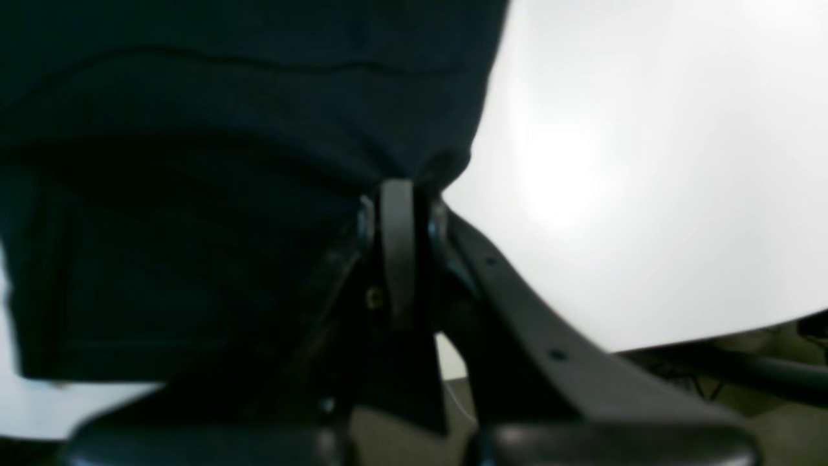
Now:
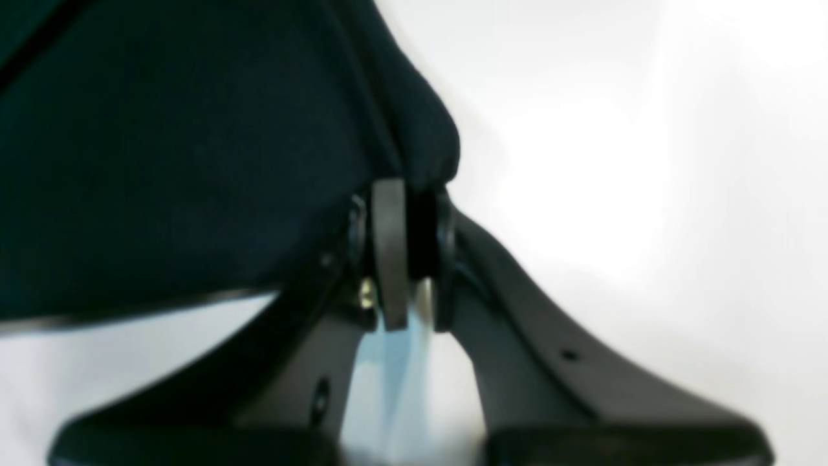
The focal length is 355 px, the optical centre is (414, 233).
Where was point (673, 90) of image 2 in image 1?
out of view
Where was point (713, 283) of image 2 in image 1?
[721, 47]
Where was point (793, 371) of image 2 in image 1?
[769, 106]
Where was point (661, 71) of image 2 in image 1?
out of view
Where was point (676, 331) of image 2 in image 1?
[701, 72]
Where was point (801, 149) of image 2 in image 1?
out of view
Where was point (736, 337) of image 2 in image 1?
[735, 80]
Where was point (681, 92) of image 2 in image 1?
out of view
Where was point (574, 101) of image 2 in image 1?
out of view
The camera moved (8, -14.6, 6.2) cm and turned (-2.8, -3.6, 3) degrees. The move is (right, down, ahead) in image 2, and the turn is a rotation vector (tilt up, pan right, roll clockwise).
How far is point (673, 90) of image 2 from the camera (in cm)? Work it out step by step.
Match in image 1: out of view, so can't triangulate
Depth by eye: about 12.7 cm
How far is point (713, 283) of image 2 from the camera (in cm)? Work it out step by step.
Match in image 1: (721, 47)
Lens distortion: small
Without the rotation = (721, 47) rotated by (2.8, 3.6, -3) degrees = (761, -6)
Parallax in y = -6 - 283 = -289 px
Pixels from centre = -6 - 233 = -239 px
Depth = (focal length * move down - pixels from centre * move ahead) / parallax = (355 * (-14.6) - (-239) * 6.2) / (-289) = (-5183 - (-1481.8)) / (-289) = -3701.2 / (-289) = 12.8 cm
